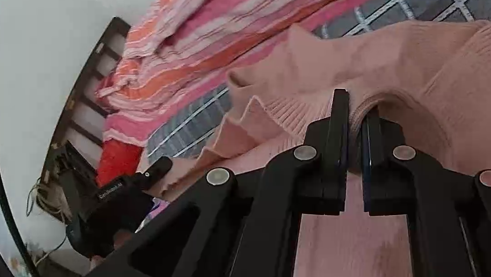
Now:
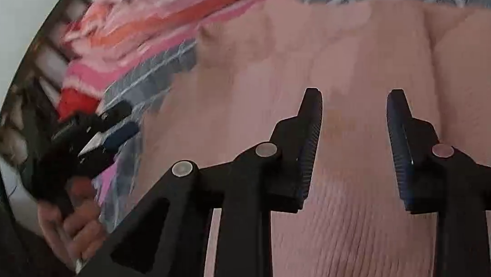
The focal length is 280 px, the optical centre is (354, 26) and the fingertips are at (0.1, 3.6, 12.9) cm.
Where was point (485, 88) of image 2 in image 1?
out of view
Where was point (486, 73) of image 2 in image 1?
out of view
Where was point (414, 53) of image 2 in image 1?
[429, 73]
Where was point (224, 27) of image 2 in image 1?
[252, 68]
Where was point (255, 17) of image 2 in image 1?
[280, 56]
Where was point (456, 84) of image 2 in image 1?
[469, 99]
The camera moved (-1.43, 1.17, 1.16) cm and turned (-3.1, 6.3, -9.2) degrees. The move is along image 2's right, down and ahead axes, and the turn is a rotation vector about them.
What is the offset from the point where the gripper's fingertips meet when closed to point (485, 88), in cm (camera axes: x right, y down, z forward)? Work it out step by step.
Same point in image 1: out of view, so can't triangulate
Depth by eye ≈ 15.4 cm
Right of the camera ≈ 8.0 cm
Down from the camera ≈ 3.7 cm
Offset = (right, down, depth) - fingertips = (8.0, 3.7, 15.4) - (0.1, 3.6, 12.9) = (7.9, 0.1, 2.5) cm
If I closed now, would that point be between the fingertips? no
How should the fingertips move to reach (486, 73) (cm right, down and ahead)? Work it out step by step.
Same point in image 1: out of view, so can't triangulate
Depth by eye ≈ 15.8 cm
Right of the camera ≈ 8.1 cm
Down from the camera ≈ 2.9 cm
Offset = (right, down, depth) - fingertips = (8.1, 2.9, 15.8) - (0.1, 3.6, 12.9) = (8.0, -0.7, 2.9) cm
If I closed now, would that point be between the fingertips? no
